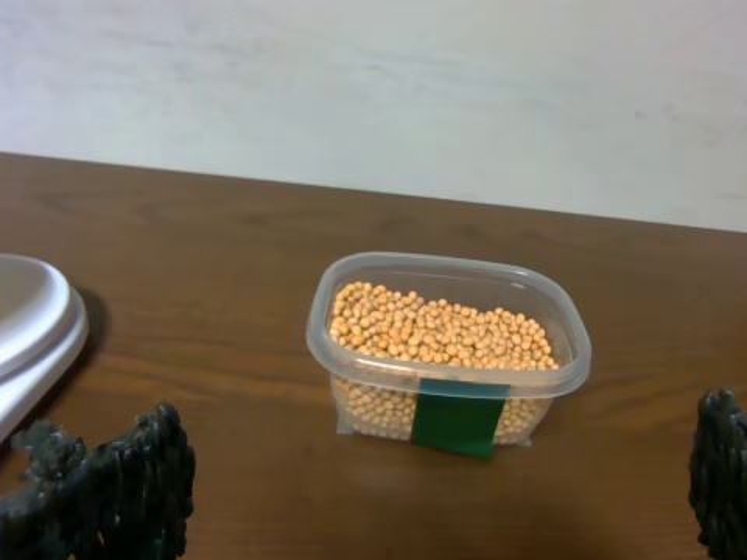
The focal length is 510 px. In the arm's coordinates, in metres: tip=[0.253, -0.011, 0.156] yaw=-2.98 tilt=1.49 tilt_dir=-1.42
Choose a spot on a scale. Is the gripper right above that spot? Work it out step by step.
Scale: at (5, 363)
Going straight down, the gripper lands: below the picture
Offset right in the picture ≈ -0.218 m
Offset up in the picture ≈ 0.144 m
Picture right, in the arm's axes = (cos(yaw), sin(yaw)) = (cos(-2.98), sin(-2.98)) = (-0.987, -0.161)
Picture up, in the arm's axes = (-sin(yaw), cos(yaw)) = (0.161, -0.987)
Move = offset right * picture right + offset up * picture up = -0.218 * (-0.987, -0.161) + 0.144 * (0.161, -0.987) = (0.238, -0.107) m
New position = tip + move = (0.253, -0.011) + (0.238, -0.107) = (0.491, -0.118) m
Distance to move = sqrt(0.238^2 + (-0.107)^2) = 0.261 m
Lined up (within 0.02 m)? 0.261 >= 0.02, so no
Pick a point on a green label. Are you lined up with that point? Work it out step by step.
Green label: at (455, 425)
Going straight down, the gripper lands: below the picture
Offset right in the picture ≈ 0.027 m
Offset up in the picture ≈ 0.136 m
Picture right, in the arm's axes = (cos(yaw), sin(yaw)) = (cos(-2.98), sin(-2.98)) = (-0.987, -0.161)
Picture up, in the arm's axes = (-sin(yaw), cos(yaw)) = (0.161, -0.987)
Move = offset right * picture right + offset up * picture up = 0.027 * (-0.987, -0.161) + 0.136 * (0.161, -0.987) = (-0.005, -0.139) m
New position = tip + move = (0.253, -0.011) + (-0.005, -0.139) = (0.248, -0.150) m
Distance to move = sqrt((-0.005)^2 + (-0.139)^2) = 0.139 m
Lined up (within 0.02 m)? 0.139 >= 0.02, so no
